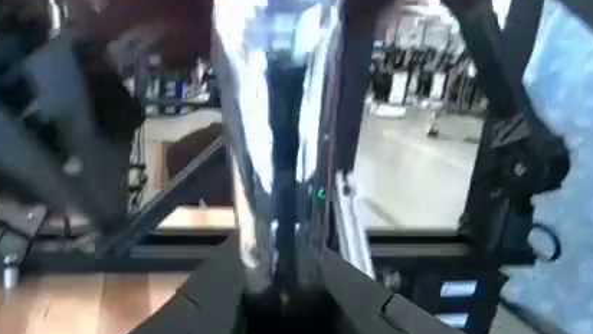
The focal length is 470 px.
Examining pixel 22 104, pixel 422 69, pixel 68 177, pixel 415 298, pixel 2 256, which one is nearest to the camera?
pixel 68 177

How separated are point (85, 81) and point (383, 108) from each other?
4443mm

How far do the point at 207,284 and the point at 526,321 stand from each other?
2.63 m

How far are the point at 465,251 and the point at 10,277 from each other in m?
0.51

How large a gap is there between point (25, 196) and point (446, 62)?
466.9 cm

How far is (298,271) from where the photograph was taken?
0.07 m

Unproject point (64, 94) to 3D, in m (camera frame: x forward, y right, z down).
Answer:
(0.173, -0.091, -0.029)

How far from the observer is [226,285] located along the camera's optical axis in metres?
0.07

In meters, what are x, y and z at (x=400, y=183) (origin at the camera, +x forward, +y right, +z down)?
(3.476, 0.736, 0.121)

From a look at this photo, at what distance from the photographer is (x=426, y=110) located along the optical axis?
455.6 cm

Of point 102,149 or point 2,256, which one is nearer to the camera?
point 102,149

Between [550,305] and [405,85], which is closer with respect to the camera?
[550,305]

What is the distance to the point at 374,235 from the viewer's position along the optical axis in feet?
1.97

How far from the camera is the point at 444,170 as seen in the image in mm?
3987

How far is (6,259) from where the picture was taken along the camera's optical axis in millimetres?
394

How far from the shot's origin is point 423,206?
305.4cm

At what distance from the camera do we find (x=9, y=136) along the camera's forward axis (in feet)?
0.54
